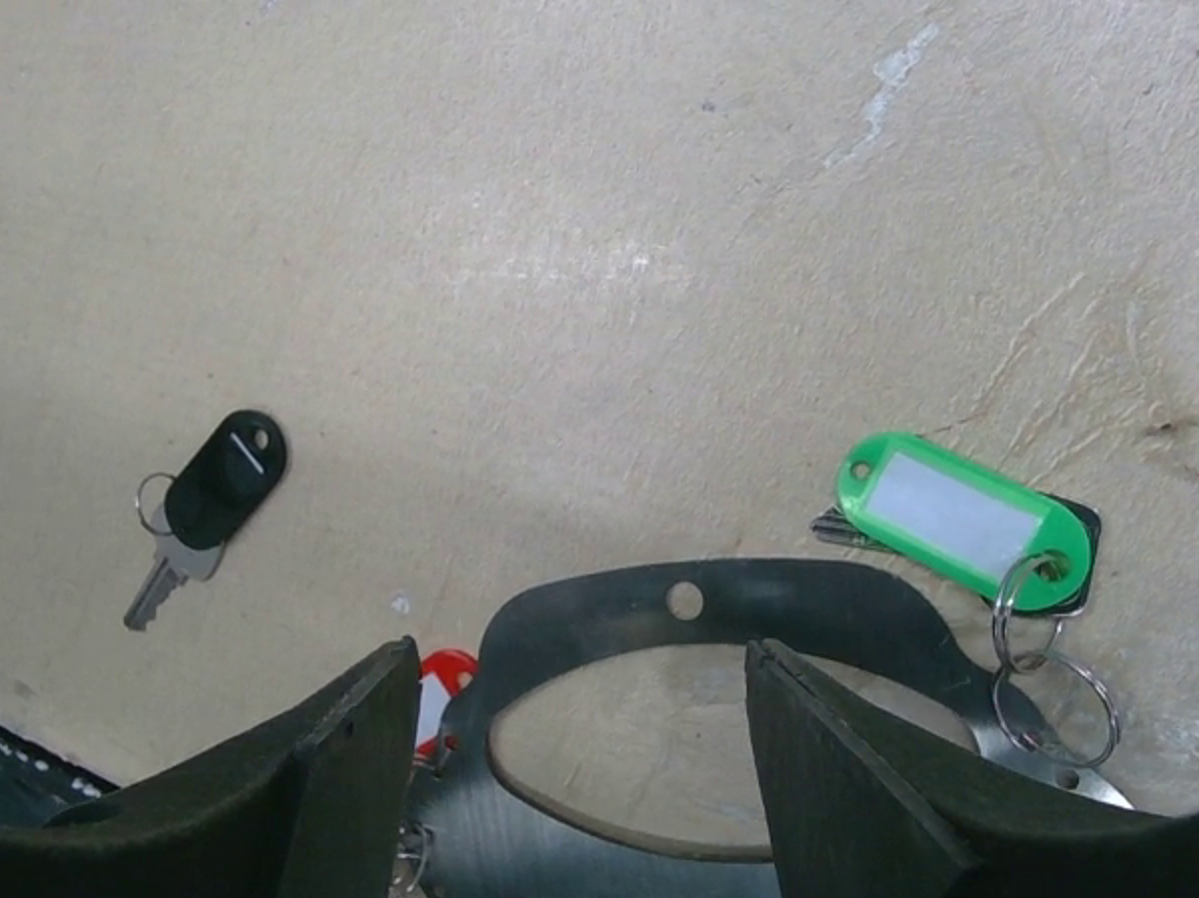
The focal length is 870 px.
- Of the green-tagged key at pixel (x=941, y=509) and the black-headed key at pixel (x=233, y=471), how many sit further left in the photo than the black-headed key at pixel (x=233, y=471): none or one?
A) none B) one
- A
- If a divider is placed between the black-headed key at pixel (x=233, y=471) and the green-tagged key at pixel (x=941, y=509), on which side of it in the image does the green-tagged key at pixel (x=941, y=509) end up, right or left?
A) right B) left
- A
